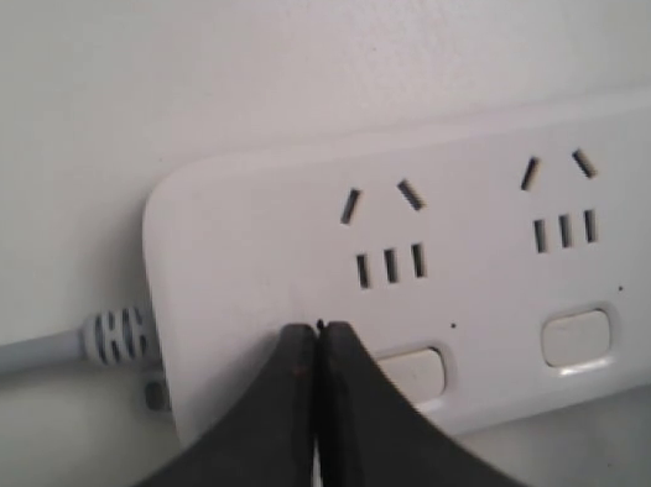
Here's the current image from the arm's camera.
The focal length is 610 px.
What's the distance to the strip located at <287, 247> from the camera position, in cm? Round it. Close to 12 centimetres.
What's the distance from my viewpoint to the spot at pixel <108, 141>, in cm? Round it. That's 14 centimetres.
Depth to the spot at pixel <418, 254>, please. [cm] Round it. Somewhere near 13 centimetres.
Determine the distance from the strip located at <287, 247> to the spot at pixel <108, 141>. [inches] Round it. That's roughly 2 inches.
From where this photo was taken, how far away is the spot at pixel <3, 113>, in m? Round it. About 0.13 metres from the camera.
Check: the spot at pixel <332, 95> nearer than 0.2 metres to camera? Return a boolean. true
